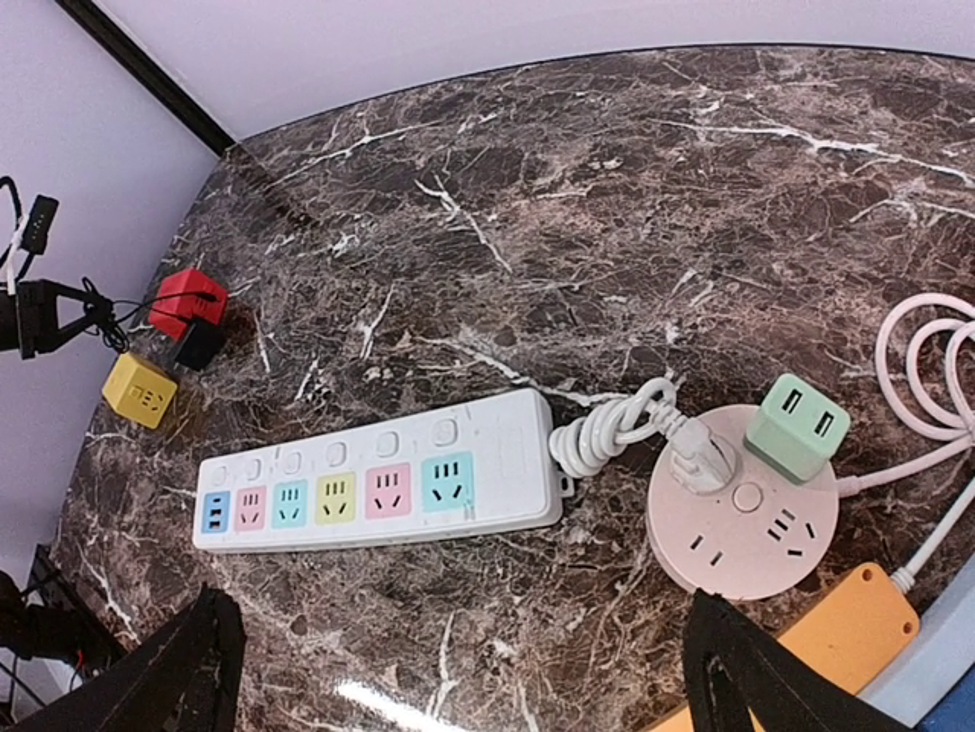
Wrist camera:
Tell me the x, y, z offset in cm from the gripper's fingertips to the white power strip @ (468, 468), along camera axes x forward, y left, z up. (20.5, 0.3, -0.7)
Please provide the x, y, z coordinates, in cm, of the green charger in a frame centered at the closed fingertips of the gripper and aligned with the camera (x forward, y left, z up). (9.6, -13.6, 2.5)
